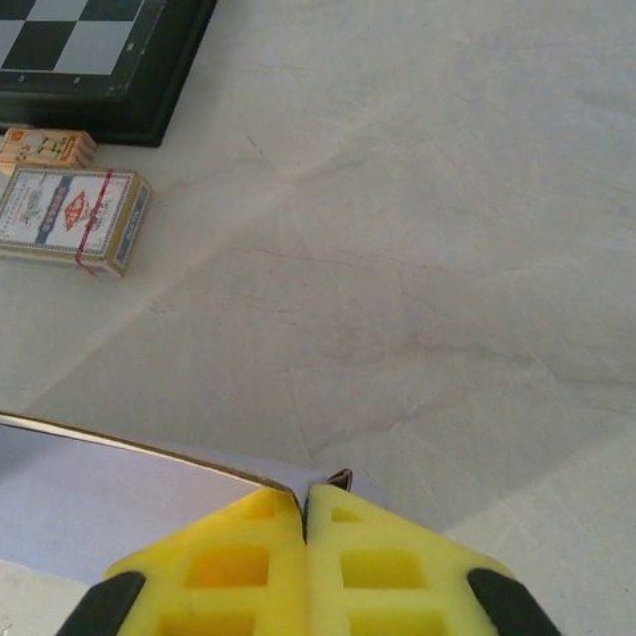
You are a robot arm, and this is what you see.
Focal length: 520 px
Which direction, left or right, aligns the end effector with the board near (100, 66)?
Left

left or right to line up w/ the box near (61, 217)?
Left

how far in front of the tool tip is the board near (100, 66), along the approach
264 millimetres

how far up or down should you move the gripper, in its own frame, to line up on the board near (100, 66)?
Up: 72 millimetres

